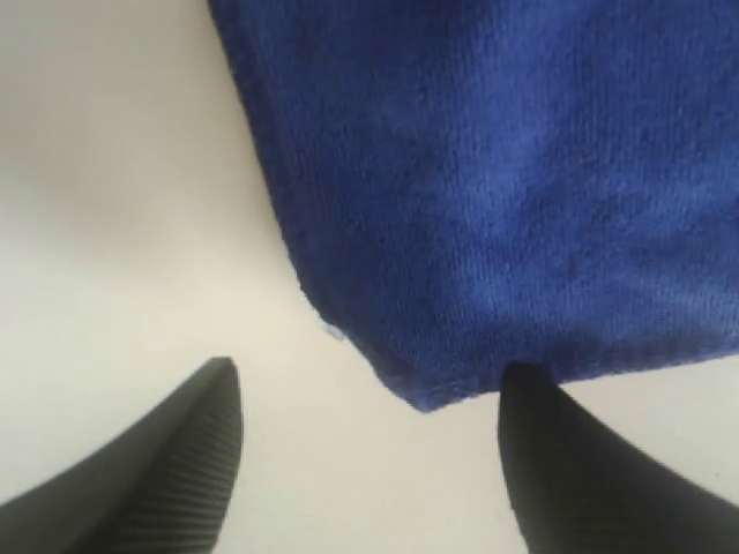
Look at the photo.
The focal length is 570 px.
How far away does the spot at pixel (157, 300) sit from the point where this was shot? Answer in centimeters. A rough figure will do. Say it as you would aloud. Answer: Fourteen centimetres.
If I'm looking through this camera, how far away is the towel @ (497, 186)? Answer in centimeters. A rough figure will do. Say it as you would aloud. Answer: Eleven centimetres.
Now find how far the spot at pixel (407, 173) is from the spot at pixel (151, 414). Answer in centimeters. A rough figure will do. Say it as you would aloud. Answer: Six centimetres.
